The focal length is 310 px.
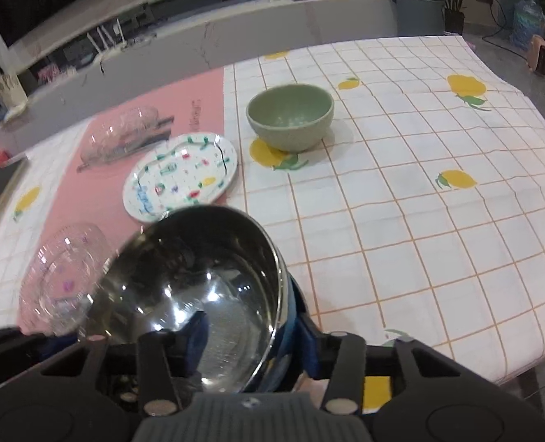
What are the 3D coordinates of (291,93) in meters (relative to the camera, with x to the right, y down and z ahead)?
(0.025, -0.159, 0.360)

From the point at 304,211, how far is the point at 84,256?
256 millimetres

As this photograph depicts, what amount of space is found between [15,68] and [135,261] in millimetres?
2158

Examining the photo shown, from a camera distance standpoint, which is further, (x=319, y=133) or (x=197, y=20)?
(x=197, y=20)

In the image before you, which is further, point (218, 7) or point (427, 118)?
point (218, 7)

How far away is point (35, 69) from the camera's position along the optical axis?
1.363 meters

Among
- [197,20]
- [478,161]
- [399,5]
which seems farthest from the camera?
[197,20]

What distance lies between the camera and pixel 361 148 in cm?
34.6

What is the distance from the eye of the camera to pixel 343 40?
1391mm

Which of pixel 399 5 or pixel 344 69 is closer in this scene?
pixel 344 69

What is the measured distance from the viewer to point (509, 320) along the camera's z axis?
0.196 m

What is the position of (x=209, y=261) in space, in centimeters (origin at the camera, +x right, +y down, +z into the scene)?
(-3.3, 2.2, 16.2)

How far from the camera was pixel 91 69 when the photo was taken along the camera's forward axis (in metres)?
1.270

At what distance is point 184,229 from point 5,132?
2.101m

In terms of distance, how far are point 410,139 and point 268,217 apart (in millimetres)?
204

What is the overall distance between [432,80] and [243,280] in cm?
47.2

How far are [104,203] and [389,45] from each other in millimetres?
590

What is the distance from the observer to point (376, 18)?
1292 mm

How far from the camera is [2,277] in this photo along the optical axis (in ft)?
1.085

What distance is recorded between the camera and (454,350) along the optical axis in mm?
195

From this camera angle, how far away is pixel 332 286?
0.817 feet

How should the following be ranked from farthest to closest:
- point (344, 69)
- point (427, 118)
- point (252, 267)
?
point (344, 69), point (427, 118), point (252, 267)

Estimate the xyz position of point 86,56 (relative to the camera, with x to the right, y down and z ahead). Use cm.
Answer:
(-103.9, -98.0, 134.8)
